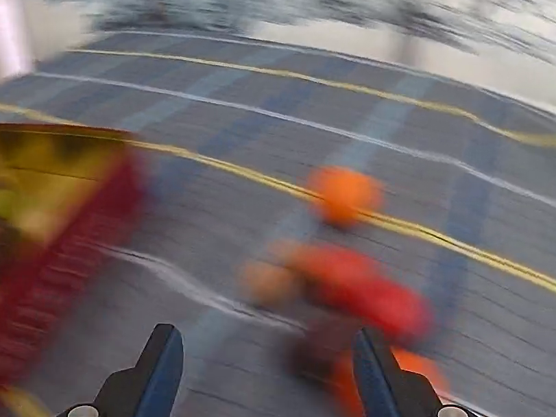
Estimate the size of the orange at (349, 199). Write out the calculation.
True span ≈ 3.7 cm
Edge pixels: (336, 166), (358, 220)
Apparent span = √((358 − 336)² + (220 − 166)²) = 58 px
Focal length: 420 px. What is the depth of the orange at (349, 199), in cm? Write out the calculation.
Depth = focal length × true span ÷ apparent span = 420 × 3.7 ÷ 58 = 26.8 cm
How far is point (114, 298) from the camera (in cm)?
22.7
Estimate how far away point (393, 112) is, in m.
0.41
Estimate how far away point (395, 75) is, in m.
0.50
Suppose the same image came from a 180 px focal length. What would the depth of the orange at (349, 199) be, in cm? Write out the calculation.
Depth = focal length × true span ÷ apparent span = 180 × 3.7 ÷ 58 = 11.5 cm
